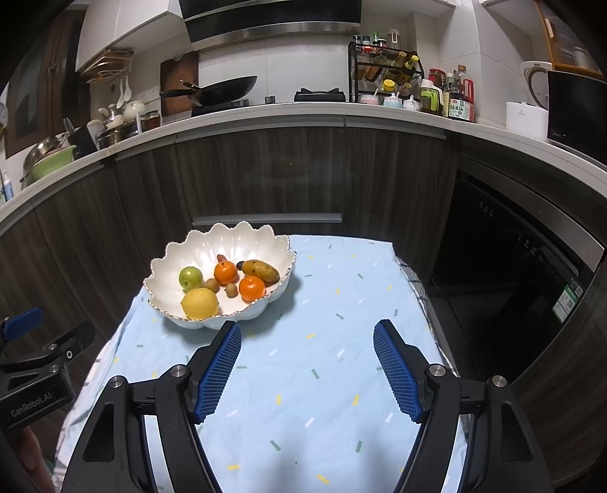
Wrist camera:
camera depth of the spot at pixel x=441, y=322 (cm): 79.5
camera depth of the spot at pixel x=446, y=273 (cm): 77.1
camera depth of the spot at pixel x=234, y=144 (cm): 67.2
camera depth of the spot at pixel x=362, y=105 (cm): 56.4
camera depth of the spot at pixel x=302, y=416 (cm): 23.5
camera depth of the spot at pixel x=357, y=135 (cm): 64.1
